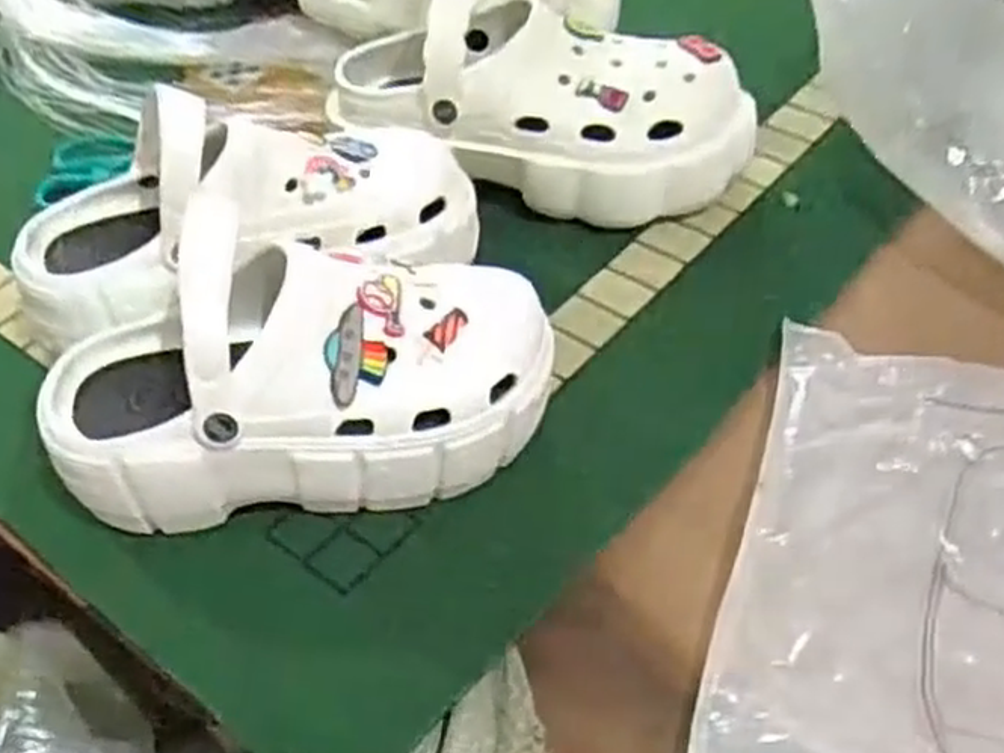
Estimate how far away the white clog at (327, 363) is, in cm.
50.6
